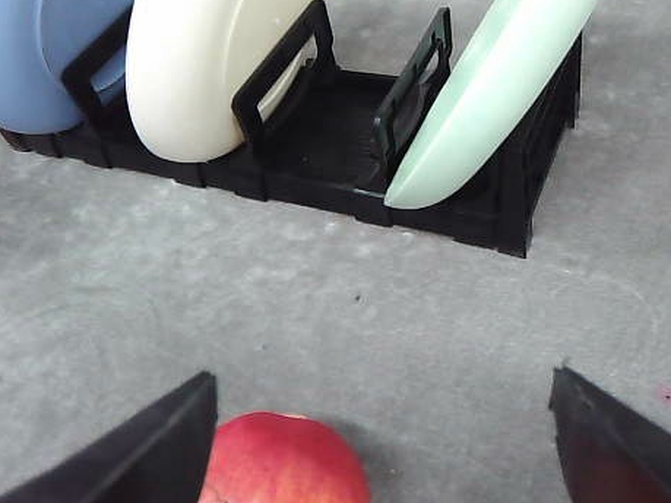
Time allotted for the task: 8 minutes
Q1. Checking: how far is the black rack @ (339, 132) from my camera right now?
A1. approximately 17.8 inches

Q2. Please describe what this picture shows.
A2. The picture shows a black rack holding blue, cream and pale green dishes on a grey surface, with a round red object between the dark gripper fingers in the foreground.

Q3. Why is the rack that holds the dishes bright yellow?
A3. The rack is black, not bright yellow.

Q4. How far is the white plate @ (225, 15) from me, looking through this camera?
A4. approximately 13.6 inches

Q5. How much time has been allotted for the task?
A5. 8 minutes

Q6. Compare the depth of the blue plate @ (41, 9) and the green plate @ (518, 51); which is closer to the camera?
A6. the green plate

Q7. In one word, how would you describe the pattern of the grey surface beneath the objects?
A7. Mottled

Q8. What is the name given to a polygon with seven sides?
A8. A polygon with seven sides is called a heptagon.

